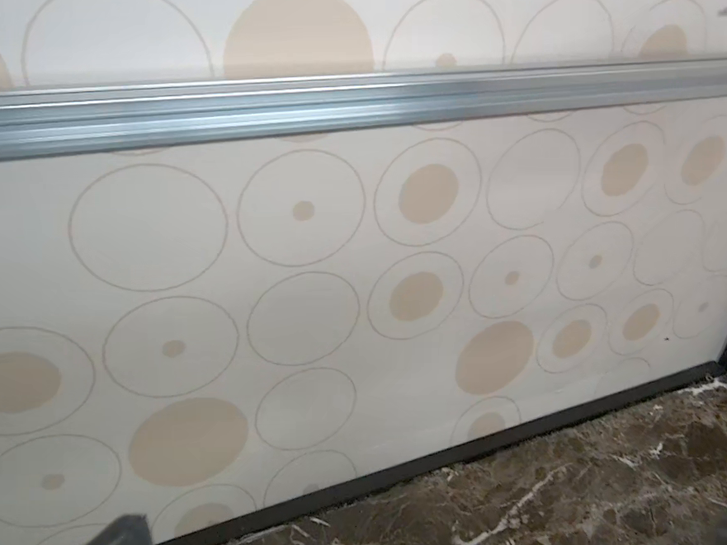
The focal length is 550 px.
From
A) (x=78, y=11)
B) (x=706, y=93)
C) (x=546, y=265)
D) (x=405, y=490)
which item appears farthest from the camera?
(x=405, y=490)

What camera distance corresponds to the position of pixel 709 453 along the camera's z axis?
662 millimetres

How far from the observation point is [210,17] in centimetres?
35.4

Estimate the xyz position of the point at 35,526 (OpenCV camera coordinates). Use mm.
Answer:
(-287, 209, 552)

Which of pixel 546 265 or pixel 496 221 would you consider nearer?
pixel 496 221

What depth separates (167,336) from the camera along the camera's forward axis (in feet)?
1.604

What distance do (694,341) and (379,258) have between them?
549 mm

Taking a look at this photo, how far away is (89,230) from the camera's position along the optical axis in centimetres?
41.6

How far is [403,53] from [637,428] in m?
0.553

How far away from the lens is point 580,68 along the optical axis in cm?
42.7

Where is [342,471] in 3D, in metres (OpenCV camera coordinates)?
(-0.019, 0.210, 0.657)

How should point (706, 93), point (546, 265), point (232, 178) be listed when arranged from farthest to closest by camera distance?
point (546, 265) > point (706, 93) > point (232, 178)

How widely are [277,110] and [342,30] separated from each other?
72 mm

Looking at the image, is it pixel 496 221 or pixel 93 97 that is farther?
pixel 496 221

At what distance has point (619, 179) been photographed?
0.549m

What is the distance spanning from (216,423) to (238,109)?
0.310 meters

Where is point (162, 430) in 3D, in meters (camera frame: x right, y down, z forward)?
(-0.178, 0.133, 0.544)

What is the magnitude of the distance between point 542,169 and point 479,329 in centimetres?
18.8

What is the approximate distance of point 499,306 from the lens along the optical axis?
603 millimetres

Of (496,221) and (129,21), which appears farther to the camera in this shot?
(496,221)

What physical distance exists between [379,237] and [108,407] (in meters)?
0.265

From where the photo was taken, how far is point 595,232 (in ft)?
1.914

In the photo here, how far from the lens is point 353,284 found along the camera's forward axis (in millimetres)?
521
